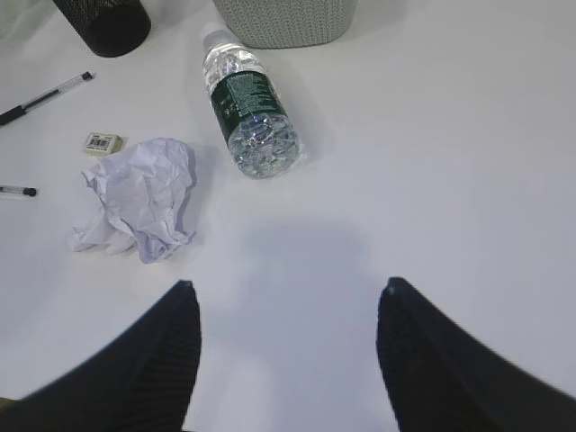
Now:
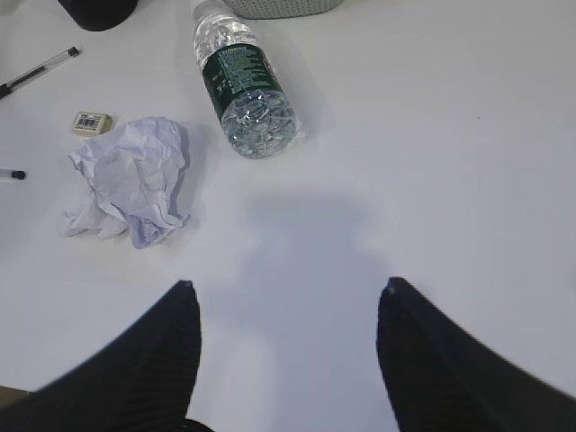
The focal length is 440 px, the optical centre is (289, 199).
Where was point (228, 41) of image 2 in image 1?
[235, 69]
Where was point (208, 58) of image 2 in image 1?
[217, 83]
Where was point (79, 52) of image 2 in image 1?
[93, 76]
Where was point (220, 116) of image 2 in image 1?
[227, 138]
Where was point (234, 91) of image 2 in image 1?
[241, 114]
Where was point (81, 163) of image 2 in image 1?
[94, 180]
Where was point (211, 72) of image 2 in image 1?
[220, 96]
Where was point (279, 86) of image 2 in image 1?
[283, 111]
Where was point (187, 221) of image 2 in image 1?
[192, 238]
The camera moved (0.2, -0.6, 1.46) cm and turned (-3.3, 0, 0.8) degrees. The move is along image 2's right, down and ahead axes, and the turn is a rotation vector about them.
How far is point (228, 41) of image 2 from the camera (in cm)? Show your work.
Match in image 1: (235, 69)
Lens distortion: small
With the camera's turn undone = (235, 69) rotated by (3.3, 0, -0.8) degrees = (232, 42)
Shift in x = 232 − 228 = 4 px, too small to triangulate
Estimated depth ≈ 37.1 cm
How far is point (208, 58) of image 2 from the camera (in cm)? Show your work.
Match in image 1: (217, 83)
Lens distortion: small
With the camera's turn undone = (217, 83) rotated by (3.3, 0, -0.8) degrees = (214, 56)
Shift in x = 214 − 208 = 6 px, too small to triangulate
Estimated depth ≈ 37.3 cm
